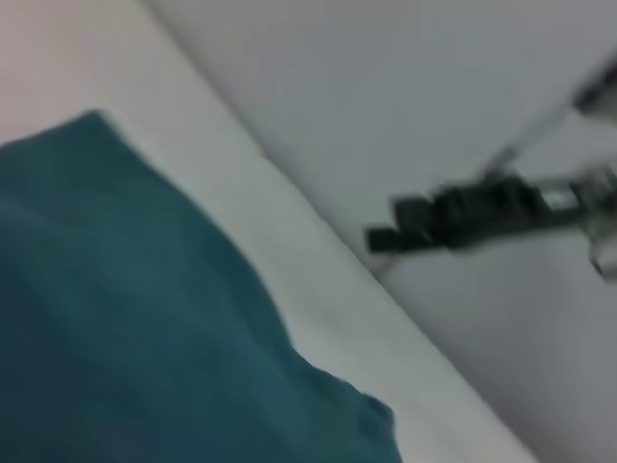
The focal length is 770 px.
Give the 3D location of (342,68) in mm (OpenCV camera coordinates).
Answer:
(37, -179, 851)

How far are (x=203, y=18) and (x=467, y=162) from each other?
0.362 m

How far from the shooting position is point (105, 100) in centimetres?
62.4

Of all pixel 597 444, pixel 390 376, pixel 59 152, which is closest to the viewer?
pixel 59 152

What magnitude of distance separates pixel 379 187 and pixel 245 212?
0.705 ft

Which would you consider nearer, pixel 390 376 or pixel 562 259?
pixel 390 376

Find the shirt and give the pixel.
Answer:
(110,358)

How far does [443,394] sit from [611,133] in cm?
29.8

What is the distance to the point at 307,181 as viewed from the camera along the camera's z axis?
872mm

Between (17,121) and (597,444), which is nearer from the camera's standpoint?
(17,121)

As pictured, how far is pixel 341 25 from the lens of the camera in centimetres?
85.0

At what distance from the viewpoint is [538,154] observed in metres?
0.767

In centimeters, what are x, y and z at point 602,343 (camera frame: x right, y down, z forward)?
(28.6, 11.0, 74.9)

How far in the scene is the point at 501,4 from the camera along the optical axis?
77.8cm

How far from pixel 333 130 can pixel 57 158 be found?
0.437 metres

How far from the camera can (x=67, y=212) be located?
1.396 ft

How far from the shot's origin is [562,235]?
759mm

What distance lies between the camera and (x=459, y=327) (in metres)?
0.806
